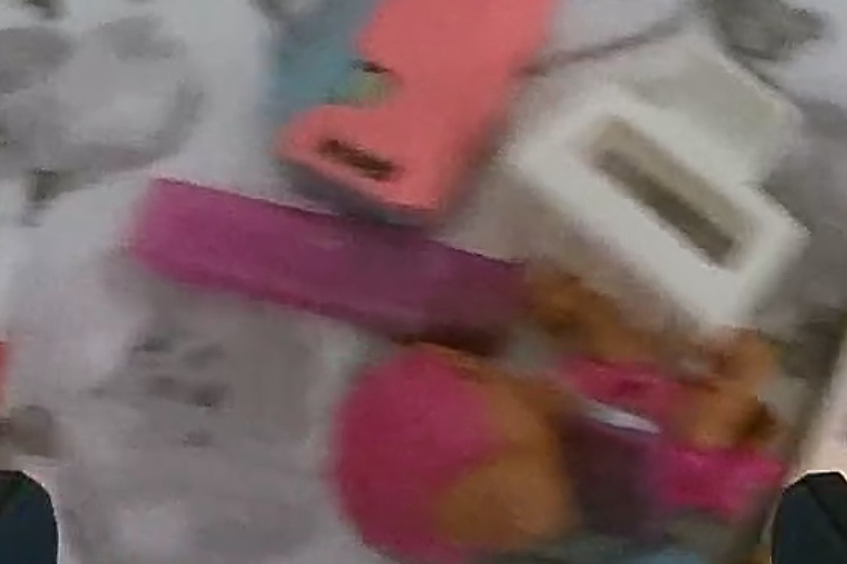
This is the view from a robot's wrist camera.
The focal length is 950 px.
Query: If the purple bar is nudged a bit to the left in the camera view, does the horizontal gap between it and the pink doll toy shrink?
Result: no
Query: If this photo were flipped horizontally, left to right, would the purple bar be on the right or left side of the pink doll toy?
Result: right
